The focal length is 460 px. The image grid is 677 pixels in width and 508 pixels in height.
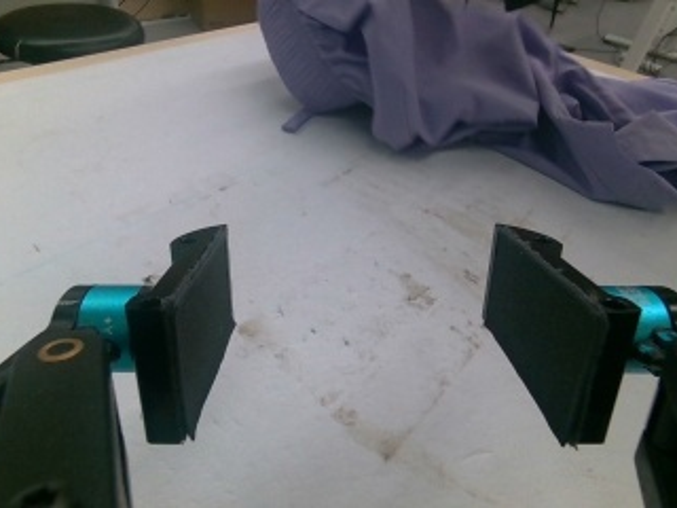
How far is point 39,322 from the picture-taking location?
0.17 meters

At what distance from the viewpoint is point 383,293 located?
0.20m

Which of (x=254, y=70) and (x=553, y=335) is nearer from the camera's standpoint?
(x=553, y=335)

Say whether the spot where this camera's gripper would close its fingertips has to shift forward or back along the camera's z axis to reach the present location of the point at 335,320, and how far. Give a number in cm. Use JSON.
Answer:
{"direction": "forward", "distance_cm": 7.6}

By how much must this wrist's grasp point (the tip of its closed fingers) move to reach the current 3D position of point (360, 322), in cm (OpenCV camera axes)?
(0.4, 2.1, 7.7)

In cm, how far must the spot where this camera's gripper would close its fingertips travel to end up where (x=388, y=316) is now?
8.5

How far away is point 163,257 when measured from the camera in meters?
0.21

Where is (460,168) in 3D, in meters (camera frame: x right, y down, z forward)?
(0.077, -0.055, 0.296)

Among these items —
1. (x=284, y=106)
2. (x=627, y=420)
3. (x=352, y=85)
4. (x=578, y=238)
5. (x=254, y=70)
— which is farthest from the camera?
(x=254, y=70)

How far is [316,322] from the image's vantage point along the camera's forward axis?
188 mm

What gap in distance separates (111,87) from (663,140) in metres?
0.38

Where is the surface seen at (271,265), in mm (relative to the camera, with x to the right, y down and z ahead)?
(-31, 5, 210)

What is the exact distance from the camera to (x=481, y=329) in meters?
0.20

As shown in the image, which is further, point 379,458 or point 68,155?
point 68,155

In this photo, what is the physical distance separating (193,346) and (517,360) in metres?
0.07

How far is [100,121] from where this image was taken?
0.29 metres

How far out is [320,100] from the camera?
0.32m

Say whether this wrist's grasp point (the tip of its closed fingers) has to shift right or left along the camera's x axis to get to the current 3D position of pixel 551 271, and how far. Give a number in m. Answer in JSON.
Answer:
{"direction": "right", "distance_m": 0.034}

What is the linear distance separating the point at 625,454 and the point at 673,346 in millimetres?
116

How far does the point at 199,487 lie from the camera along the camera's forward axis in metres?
0.14

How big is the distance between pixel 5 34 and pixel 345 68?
1025 millimetres

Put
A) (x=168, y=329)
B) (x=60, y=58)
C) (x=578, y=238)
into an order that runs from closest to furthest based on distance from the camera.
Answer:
(x=168, y=329)
(x=578, y=238)
(x=60, y=58)

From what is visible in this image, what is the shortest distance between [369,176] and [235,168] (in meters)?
0.08

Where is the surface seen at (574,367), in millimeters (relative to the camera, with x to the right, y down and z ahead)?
(40, 19, 79)

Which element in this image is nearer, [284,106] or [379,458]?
[379,458]

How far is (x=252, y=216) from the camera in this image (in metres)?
0.23

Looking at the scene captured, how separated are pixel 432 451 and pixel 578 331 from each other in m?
0.09
